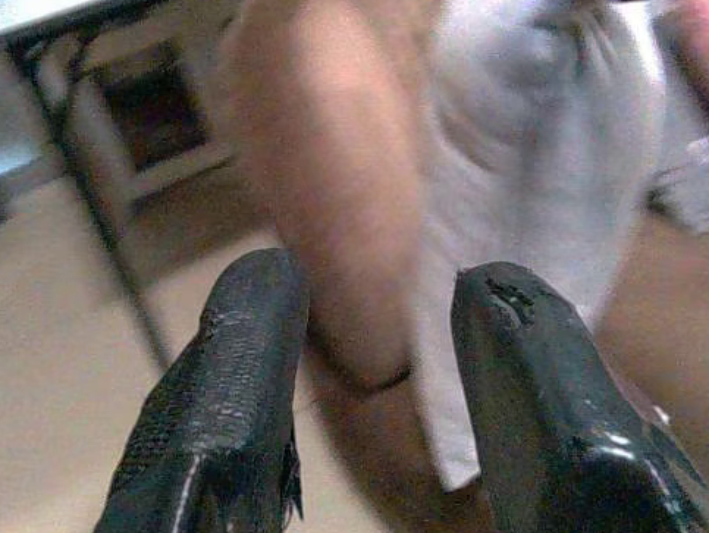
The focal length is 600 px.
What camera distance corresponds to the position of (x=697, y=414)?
1.739ft

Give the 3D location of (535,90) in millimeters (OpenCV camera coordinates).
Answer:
(119, -116, 395)

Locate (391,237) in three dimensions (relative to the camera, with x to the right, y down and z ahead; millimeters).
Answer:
(32, -26, 535)

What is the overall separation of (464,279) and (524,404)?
29mm

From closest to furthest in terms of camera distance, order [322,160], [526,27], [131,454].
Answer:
1. [131,454]
2. [526,27]
3. [322,160]

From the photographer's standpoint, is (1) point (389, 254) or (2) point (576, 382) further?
(1) point (389, 254)

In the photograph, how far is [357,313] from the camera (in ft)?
1.722

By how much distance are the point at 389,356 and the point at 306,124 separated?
0.225m

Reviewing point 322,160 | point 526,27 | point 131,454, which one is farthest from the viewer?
point 322,160

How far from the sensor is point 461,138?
447 mm

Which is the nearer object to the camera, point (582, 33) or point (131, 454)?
point (131, 454)

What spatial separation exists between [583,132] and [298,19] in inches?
13.19

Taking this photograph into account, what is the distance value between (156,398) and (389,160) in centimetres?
53.1

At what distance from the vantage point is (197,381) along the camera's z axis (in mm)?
66

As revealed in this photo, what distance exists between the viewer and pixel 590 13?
36.4 cm

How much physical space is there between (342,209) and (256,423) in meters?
0.463

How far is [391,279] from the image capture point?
53.0 cm

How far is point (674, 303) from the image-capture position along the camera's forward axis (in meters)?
0.610

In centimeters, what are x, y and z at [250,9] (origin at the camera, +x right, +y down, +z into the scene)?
(-11.4, -28.1, 63.9)

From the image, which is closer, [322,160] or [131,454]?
[131,454]

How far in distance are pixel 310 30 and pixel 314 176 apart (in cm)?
18.4

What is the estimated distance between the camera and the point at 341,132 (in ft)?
1.805

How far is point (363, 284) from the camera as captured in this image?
1.703 ft
